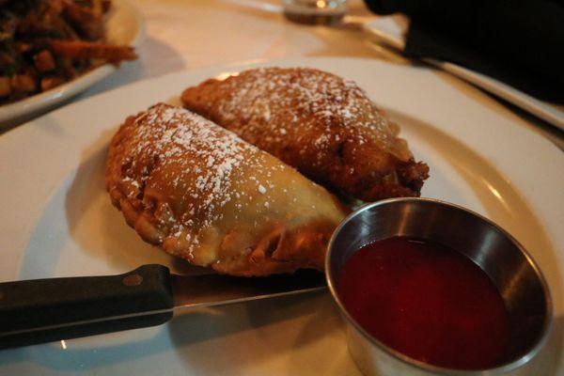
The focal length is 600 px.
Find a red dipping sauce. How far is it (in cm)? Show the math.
Location: (426, 303)
Opposite edges: (347, 261), (507, 344)
Span in pixels = sqrt((507 - 347)**2 + (344 - 261)**2) = 180 px
Physical span ~ 5.7 cm
Depth = focal length * physical span / span in pixels = 600 * 5.7 / 180 = 19.0 cm
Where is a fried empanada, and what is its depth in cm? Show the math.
Location: (315, 128)
Opposite edges: (187, 88), (426, 177)
Span in pixels = sqrt((426 - 187)**2 + (177 - 88)**2) = 255 px
Physical span ~ 10.5 cm
Depth = focal length * physical span / span in pixels = 600 * 10.5 / 255 = 24.7 cm
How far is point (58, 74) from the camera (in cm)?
31.2
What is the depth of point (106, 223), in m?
0.25
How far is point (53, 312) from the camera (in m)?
0.19
